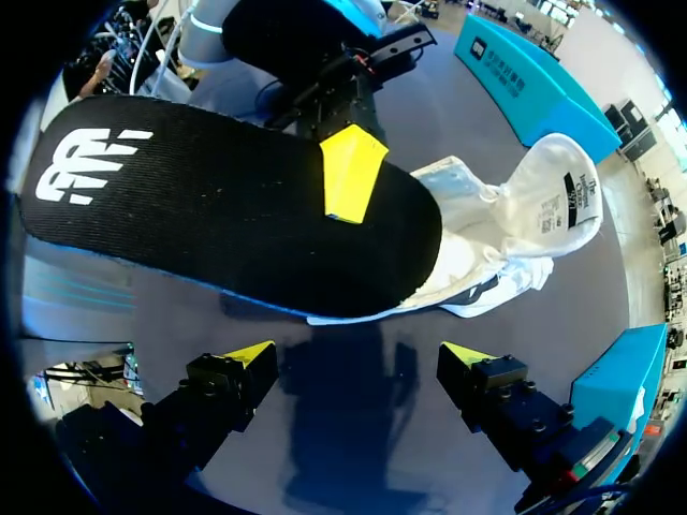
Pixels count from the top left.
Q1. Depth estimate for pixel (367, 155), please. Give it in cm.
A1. roughly 8.6 cm

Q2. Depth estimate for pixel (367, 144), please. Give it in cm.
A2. roughly 8.5 cm

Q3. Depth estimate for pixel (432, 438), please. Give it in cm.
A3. roughly 18.3 cm

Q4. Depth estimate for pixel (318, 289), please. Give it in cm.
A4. roughly 8.5 cm

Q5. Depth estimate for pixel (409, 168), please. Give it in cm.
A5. roughly 25.1 cm

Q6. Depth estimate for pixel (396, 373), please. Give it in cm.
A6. roughly 20.0 cm

